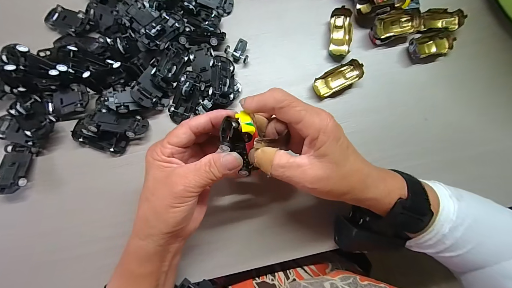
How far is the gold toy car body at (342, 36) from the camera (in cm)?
29.9
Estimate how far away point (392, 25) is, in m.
0.290
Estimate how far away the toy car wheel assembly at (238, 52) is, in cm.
28.8
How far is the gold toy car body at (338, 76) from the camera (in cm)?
28.7
